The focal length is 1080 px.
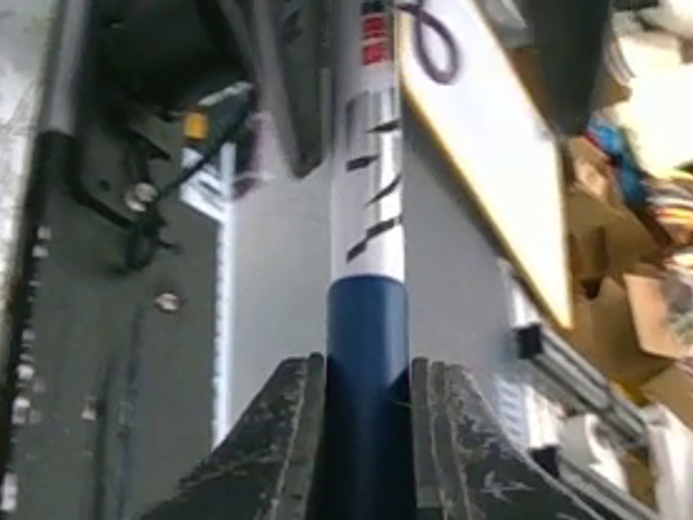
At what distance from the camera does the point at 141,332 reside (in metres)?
0.51

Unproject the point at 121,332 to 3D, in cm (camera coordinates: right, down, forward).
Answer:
(-10.3, 3.4, 50.5)

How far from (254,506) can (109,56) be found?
483 millimetres

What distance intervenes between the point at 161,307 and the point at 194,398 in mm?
47

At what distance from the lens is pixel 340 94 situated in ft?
0.51

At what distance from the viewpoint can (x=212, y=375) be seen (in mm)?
551

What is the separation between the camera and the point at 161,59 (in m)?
0.54

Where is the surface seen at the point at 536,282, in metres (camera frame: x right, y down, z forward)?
(0.173, 0.021, 0.976)

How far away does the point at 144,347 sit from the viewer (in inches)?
20.17

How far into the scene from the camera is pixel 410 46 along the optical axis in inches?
34.72

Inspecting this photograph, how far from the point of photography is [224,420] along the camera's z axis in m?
0.55

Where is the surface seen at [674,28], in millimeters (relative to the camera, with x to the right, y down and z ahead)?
(1126, -792, 3643)

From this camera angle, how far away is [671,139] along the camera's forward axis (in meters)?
3.56

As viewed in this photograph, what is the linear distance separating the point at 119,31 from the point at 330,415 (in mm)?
446

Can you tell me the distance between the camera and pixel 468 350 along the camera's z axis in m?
0.83

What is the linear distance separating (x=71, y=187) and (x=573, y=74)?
1.252ft

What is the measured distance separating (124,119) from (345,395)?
1.407 ft
